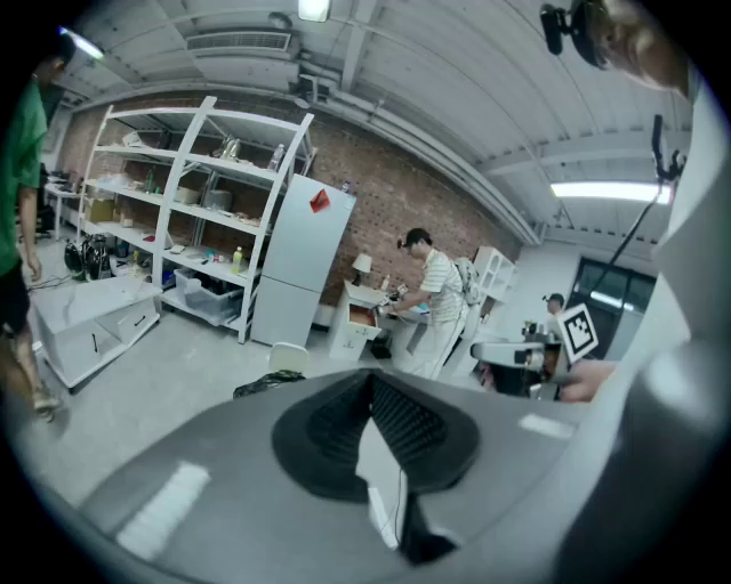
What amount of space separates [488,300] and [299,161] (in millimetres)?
3565

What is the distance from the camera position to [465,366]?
7.370 ft

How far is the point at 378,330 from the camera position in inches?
59.79

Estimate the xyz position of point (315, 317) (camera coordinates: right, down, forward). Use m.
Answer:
(-0.653, 0.411, 2.109)

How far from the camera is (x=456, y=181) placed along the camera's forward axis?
6.684 feet

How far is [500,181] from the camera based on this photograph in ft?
6.349

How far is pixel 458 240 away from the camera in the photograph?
236.5 centimetres

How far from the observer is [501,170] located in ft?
4.939

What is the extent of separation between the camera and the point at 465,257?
2482mm

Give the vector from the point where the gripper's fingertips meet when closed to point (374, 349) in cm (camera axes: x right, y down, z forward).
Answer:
(8.0, 79.3, 206.7)

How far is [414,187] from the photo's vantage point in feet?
6.517

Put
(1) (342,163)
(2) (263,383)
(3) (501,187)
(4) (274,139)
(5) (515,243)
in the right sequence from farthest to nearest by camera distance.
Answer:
(5) (515,243), (3) (501,187), (1) (342,163), (4) (274,139), (2) (263,383)

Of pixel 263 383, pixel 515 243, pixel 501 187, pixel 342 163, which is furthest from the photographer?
pixel 515 243

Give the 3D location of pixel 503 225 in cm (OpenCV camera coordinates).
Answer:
(243.7, -108.3, 253.1)

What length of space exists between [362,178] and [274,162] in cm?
106.2

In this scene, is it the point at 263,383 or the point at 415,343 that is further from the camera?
the point at 415,343

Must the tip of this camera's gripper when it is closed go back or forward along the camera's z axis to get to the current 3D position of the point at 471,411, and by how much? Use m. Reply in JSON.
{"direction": "back", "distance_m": 0.050}

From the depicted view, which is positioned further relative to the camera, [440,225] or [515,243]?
[515,243]

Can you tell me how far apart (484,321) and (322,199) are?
10.683 feet

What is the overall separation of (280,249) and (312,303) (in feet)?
1.747

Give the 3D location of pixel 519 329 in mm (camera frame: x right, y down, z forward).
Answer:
(2731, 791, 2461)

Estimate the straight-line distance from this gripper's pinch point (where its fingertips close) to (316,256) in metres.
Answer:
1.344

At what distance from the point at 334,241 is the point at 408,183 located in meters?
1.359

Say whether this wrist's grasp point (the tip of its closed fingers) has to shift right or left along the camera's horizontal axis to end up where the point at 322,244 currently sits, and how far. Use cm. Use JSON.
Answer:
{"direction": "left", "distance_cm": 36.7}

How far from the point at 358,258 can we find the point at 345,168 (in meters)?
1.061

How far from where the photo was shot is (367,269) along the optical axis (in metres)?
1.931

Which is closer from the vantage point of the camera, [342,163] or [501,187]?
[342,163]
